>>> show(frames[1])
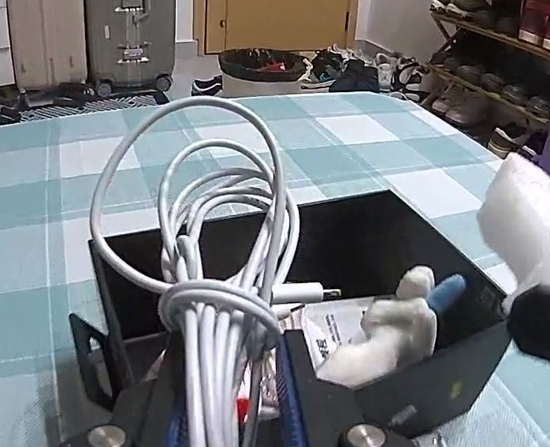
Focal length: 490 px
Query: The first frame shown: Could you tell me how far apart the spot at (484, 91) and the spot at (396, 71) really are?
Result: 1.8 ft
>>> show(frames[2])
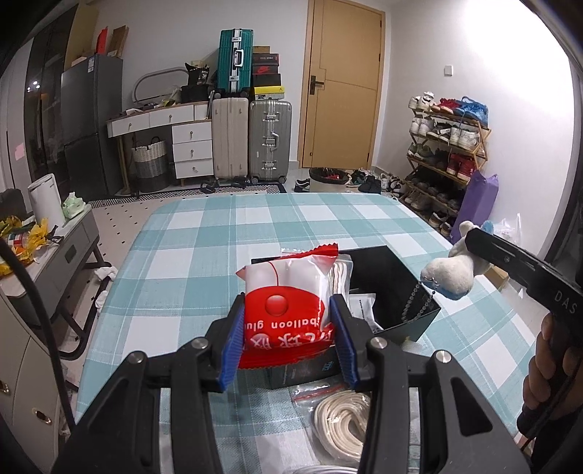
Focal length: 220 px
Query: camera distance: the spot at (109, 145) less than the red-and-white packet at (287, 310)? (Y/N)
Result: N
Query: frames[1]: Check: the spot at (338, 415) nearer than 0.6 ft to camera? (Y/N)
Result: Y
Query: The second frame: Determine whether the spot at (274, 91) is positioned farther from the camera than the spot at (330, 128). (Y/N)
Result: N
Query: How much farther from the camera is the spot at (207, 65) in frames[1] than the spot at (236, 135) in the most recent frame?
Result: 1.8 ft
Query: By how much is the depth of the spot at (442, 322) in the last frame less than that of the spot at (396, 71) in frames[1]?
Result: 5.9 ft
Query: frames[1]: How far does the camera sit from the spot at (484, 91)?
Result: 5.2 ft
